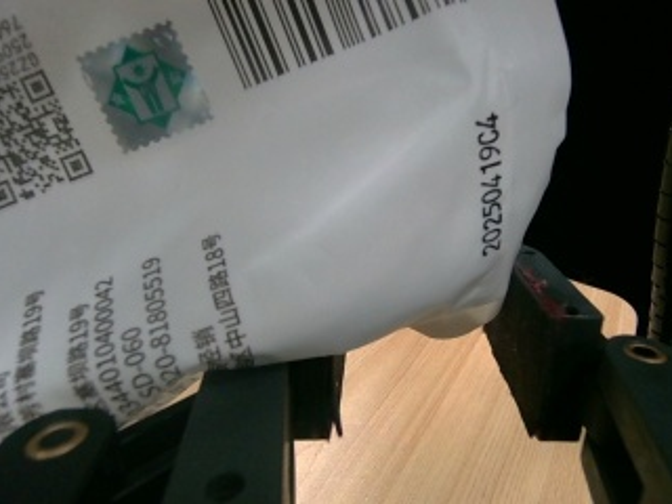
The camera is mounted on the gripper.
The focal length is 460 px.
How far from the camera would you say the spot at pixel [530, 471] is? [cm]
Around 20.9 cm
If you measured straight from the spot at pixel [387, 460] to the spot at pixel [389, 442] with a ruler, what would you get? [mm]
Around 11 mm
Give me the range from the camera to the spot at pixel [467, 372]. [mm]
Around 263 mm
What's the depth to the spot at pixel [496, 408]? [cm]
Around 24.1 cm
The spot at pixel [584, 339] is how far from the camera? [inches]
Around 2.7 in
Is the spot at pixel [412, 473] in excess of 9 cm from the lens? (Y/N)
Y
